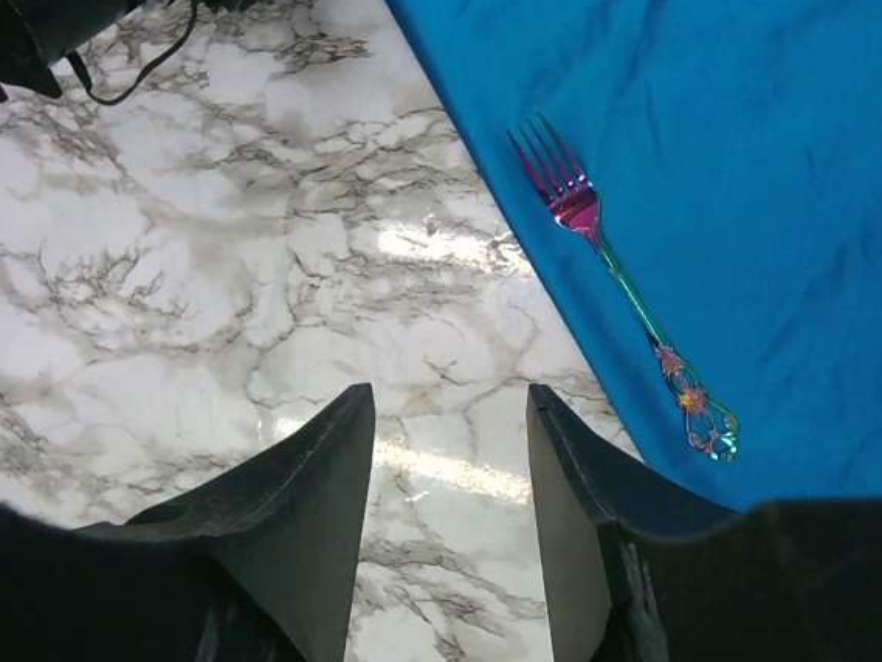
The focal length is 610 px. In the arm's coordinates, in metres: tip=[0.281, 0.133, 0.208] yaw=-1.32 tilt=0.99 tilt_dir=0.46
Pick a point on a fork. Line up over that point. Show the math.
Fork: pixel (557, 175)
Spot straight below the gripper: (572, 381)
Error right in the picture ~ -0.004 m
Error up in the picture ~ 0.114 m
Picture right, in the arm's axes = (cos(yaw), sin(yaw)) = (cos(-1.32), sin(-1.32)) = (0.248, -0.969)
Picture up, in the arm's axes = (-sin(yaw), cos(yaw)) = (0.969, 0.248)
Move = error right * picture right + error up * picture up = -0.004 * (0.248, -0.969) + 0.114 * (0.969, 0.248) = (0.109, 0.032) m
Goal = tip + move = (0.281, 0.133) + (0.109, 0.032) = (0.390, 0.165) m
Length of the move = sqrt(0.109**2 + 0.032**2) = 0.114 m
Already lined up (within 0.02 m)? 0.114 >= 0.02, so no
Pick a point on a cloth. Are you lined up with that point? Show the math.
Cloth: pixel (757, 103)
Spot straight below the gripper: (572, 381)
Error right in the picture ~ 0.099 m
Error up in the picture ~ 0.141 m
Picture right, in the arm's axes = (cos(yaw), sin(yaw)) = (cos(-1.32), sin(-1.32)) = (0.248, -0.969)
Picture up, in the arm's axes = (-sin(yaw), cos(yaw)) = (0.969, 0.248)
Move = error right * picture right + error up * picture up = 0.099 * (0.248, -0.969) + 0.141 * (0.969, 0.248) = (0.161, -0.061) m
Goal = tip + move = (0.281, 0.133) + (0.161, -0.061) = (0.442, 0.072) m
Length of the move = sqrt(0.161**2 + (-0.061)**2) = 0.172 m
Lined up (within 0.02 m)? 0.172 >= 0.02, so no
